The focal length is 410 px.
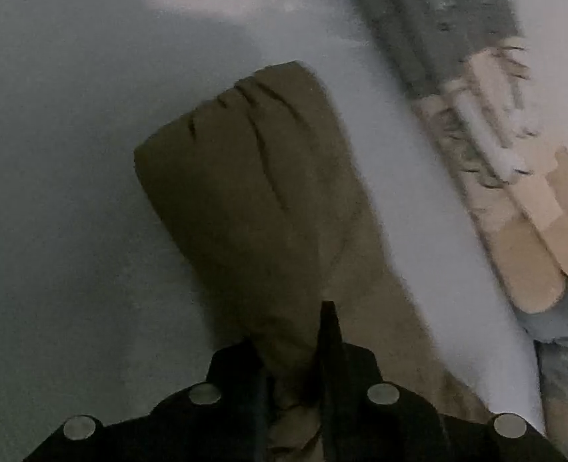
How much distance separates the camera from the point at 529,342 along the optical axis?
0.476m

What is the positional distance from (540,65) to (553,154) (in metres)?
0.399

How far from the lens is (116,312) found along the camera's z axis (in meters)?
0.126

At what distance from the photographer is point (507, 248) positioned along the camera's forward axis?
405mm

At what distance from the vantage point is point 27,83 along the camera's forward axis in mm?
120

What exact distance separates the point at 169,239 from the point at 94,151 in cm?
4.3

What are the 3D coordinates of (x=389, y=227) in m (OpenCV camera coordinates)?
(0.072, -0.002, 0.276)

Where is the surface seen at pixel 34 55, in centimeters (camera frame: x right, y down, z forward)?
(-9.5, -6.4, 12.4)

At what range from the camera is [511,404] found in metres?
0.367

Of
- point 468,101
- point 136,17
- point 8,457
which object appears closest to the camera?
point 8,457

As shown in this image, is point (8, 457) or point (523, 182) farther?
point (523, 182)

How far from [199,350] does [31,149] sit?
9.2cm

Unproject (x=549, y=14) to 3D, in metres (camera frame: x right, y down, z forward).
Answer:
(0.550, -0.442, 0.634)

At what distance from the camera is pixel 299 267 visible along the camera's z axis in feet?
0.385

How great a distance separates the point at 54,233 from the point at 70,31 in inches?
3.37

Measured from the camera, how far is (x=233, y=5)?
22.5 centimetres

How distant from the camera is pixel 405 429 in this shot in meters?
0.066

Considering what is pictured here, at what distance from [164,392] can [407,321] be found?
0.131 m

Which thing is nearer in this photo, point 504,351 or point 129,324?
point 129,324

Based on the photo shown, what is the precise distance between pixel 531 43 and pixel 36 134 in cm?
89.7

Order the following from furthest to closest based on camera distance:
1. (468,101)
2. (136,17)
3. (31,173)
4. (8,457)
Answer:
(468,101) → (136,17) → (31,173) → (8,457)

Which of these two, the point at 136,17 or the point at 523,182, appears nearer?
the point at 136,17

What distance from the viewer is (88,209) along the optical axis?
0.422 feet
